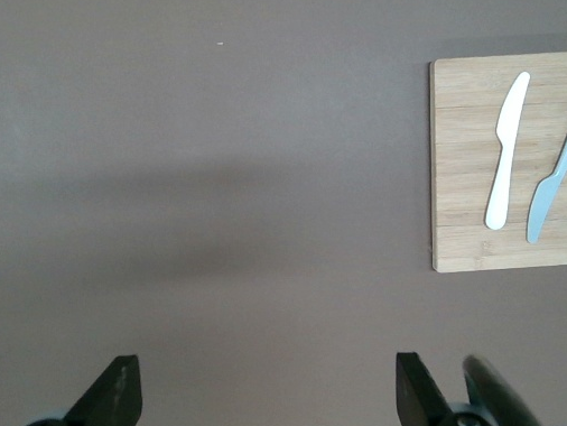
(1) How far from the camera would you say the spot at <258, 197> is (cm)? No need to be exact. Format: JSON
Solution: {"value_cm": 49}
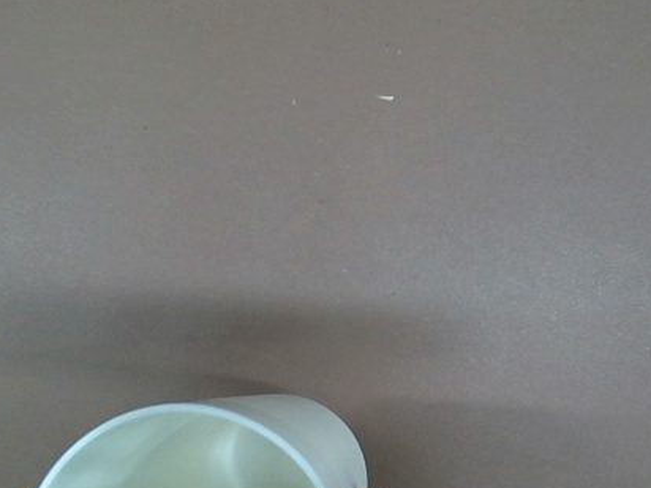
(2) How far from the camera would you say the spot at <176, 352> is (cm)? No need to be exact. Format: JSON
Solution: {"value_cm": 26}
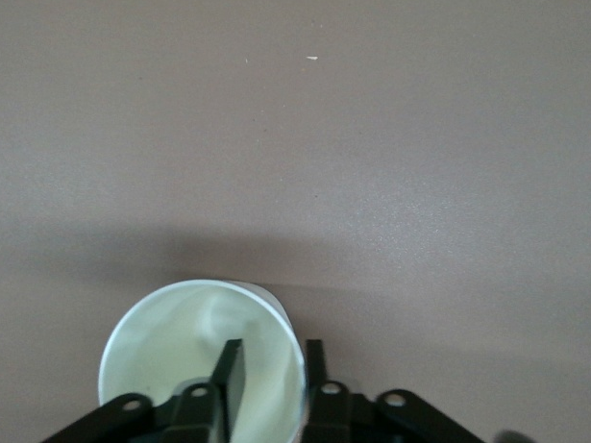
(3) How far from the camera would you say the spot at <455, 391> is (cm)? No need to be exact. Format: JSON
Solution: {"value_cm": 21}
